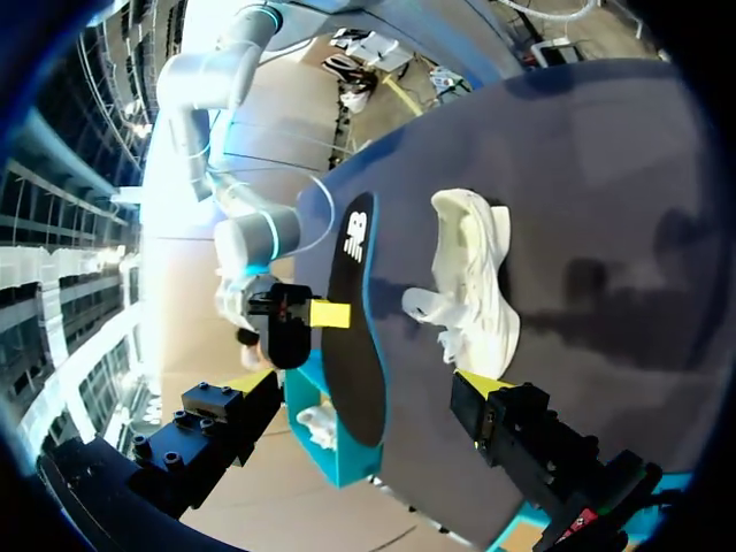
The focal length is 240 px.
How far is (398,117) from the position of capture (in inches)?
64.37

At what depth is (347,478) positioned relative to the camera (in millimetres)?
478

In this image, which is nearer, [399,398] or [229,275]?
[229,275]

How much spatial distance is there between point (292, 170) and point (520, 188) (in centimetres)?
227.6

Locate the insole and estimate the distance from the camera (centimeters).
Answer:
(351, 334), 21.9 centimeters

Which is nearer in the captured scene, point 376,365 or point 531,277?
point 376,365

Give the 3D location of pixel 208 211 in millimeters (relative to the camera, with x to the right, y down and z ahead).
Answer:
(-1212, -545, 1534)

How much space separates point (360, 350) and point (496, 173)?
349 millimetres

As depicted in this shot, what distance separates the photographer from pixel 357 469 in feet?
1.62

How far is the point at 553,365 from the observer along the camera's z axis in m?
0.25

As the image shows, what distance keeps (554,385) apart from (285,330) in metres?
0.38

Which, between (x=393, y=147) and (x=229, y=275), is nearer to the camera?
(x=229, y=275)

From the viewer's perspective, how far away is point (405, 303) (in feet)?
0.92

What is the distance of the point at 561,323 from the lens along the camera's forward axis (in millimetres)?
251

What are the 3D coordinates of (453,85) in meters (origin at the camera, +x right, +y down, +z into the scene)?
(0.406, -0.910, 0.800)

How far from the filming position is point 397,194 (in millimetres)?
533

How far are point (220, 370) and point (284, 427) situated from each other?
36.22 inches

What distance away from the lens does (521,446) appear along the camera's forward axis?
0.04 m
